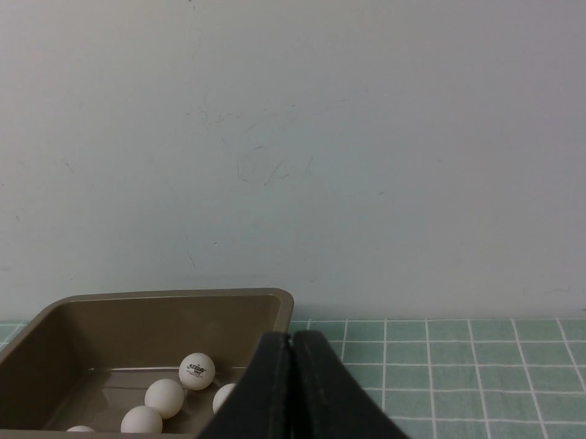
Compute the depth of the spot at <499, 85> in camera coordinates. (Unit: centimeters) ~56.6 centimeters.
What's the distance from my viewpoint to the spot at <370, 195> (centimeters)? ~64.0 centimeters.
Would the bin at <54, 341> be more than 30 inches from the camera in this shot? No.
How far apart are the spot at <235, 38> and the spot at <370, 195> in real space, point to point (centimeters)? ~22.8 centimeters.
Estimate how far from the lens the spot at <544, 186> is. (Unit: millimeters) ~606 millimeters.
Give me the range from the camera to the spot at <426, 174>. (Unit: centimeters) ~61.9 centimeters.
